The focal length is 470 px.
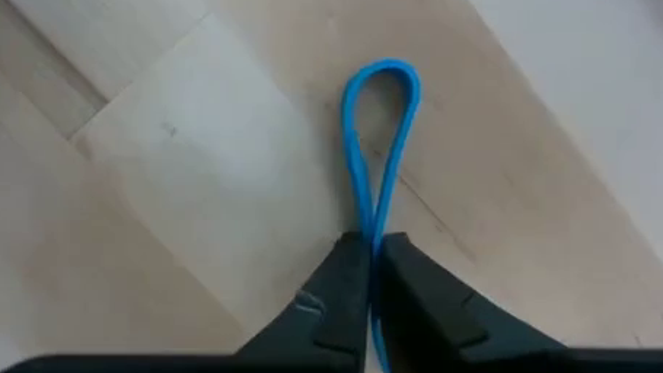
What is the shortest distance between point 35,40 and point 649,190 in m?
0.14

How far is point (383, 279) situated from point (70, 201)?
72 mm

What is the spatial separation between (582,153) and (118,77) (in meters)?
0.11

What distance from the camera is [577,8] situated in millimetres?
104

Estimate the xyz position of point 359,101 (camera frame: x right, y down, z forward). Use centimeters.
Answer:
(0.6, -1.9, 10.6)

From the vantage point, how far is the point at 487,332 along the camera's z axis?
6.3cm

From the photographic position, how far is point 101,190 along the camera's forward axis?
107mm

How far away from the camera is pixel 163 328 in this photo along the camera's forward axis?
113 millimetres

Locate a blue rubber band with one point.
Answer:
(381,136)

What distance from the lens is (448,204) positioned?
0.11 m

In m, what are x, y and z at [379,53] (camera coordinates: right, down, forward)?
(0.011, -0.029, 0.104)

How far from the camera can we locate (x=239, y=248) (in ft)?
0.36

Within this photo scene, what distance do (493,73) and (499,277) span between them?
0.158ft

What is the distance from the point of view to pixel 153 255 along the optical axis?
0.11 meters

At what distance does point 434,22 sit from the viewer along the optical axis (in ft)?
0.34
